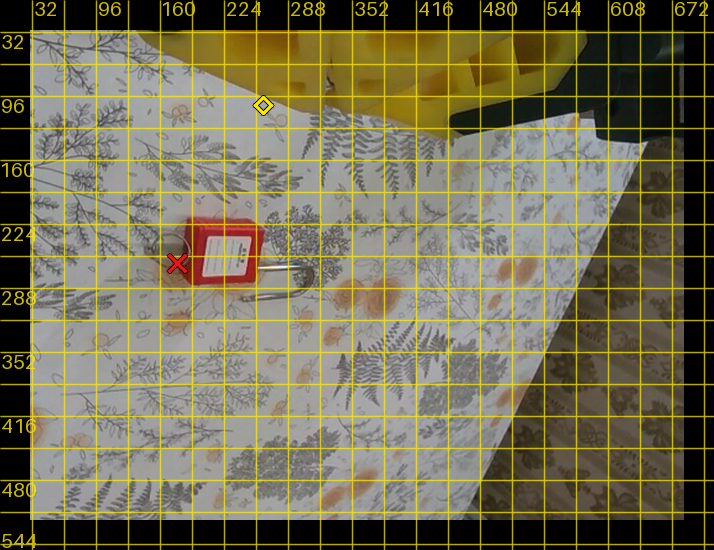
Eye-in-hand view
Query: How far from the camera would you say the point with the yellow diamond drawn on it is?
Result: 29.5 cm
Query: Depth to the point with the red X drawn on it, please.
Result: 30.2 cm
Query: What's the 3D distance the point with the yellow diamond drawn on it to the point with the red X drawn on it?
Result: 11.3 cm
